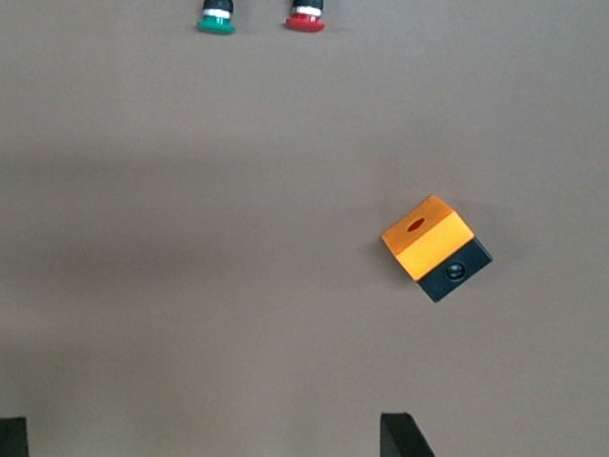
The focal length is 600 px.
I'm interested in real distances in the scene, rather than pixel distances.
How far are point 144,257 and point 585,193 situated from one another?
0.482m

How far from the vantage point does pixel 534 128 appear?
25.40 inches

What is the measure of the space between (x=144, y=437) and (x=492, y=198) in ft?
1.609

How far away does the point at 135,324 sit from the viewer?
675 mm

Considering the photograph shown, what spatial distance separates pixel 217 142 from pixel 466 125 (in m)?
0.261

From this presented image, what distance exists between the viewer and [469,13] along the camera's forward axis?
607mm

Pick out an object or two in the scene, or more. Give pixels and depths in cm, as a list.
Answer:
- table (210,175): 63.4 cm
- block (436,247): 59.4 cm

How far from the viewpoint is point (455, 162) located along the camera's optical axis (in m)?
0.649

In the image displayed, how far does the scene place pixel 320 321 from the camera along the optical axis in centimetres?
69.0

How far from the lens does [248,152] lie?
630 millimetres

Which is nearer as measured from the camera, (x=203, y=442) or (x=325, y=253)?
(x=325, y=253)

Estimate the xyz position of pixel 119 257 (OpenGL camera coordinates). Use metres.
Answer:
(-0.206, -0.032, -0.652)

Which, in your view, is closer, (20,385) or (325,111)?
(325,111)

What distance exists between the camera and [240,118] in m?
0.620

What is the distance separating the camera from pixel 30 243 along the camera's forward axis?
25.17 inches

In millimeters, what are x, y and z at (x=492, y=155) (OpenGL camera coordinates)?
(197, 78, -650)

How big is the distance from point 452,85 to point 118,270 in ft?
1.345

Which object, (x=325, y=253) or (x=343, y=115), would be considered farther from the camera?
(x=325, y=253)
